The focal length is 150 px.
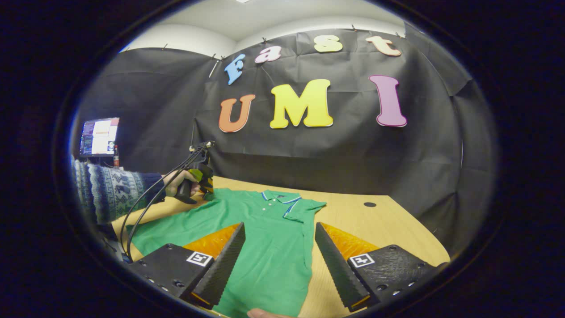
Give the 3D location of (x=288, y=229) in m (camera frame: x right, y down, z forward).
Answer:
(0.018, 0.219, 0.348)

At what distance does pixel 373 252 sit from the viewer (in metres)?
0.061

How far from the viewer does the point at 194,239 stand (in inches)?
9.99

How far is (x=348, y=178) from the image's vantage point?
62.1 centimetres

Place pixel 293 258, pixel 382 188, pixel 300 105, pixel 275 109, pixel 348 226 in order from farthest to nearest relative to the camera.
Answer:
1. pixel 275 109
2. pixel 300 105
3. pixel 382 188
4. pixel 348 226
5. pixel 293 258

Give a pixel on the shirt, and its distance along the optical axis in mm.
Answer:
(263, 252), 249 mm

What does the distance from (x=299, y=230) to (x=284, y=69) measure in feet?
3.175

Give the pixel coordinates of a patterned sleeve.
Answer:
(111, 195)

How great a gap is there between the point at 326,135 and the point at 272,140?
286 millimetres

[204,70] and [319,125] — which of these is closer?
[319,125]

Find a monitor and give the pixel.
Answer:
[99,136]

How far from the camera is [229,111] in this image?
91.1 centimetres

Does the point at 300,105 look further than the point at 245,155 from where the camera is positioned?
No

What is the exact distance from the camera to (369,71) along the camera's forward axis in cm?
52.8

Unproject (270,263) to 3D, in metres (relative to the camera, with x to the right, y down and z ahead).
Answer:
(-0.024, 0.238, 0.215)

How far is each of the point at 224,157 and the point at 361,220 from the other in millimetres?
866

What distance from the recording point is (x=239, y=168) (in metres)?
0.856

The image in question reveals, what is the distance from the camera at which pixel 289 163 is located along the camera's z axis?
72.6cm

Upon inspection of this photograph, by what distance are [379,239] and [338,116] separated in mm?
595

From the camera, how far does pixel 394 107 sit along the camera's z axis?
0.469 metres
